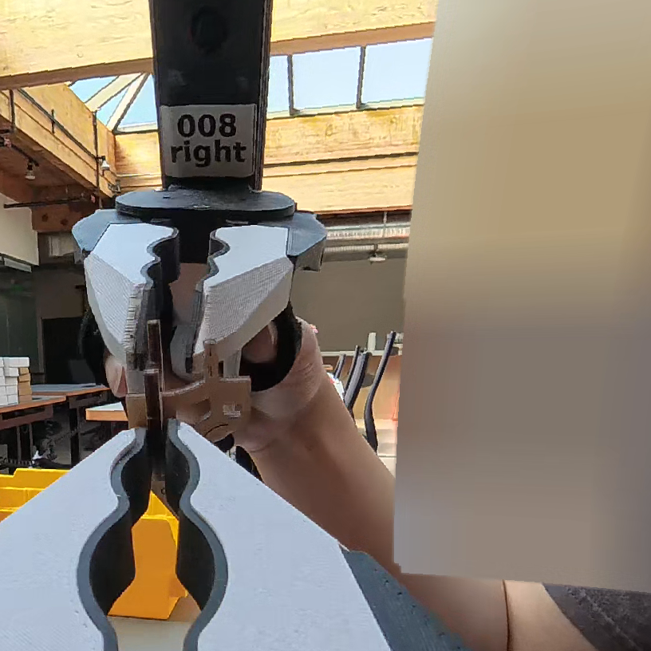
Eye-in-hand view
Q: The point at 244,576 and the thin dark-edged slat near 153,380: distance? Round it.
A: 6cm
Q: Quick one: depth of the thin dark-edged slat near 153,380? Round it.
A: 14cm
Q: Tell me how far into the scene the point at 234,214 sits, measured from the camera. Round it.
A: 26cm
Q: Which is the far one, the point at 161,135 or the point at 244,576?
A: The point at 161,135
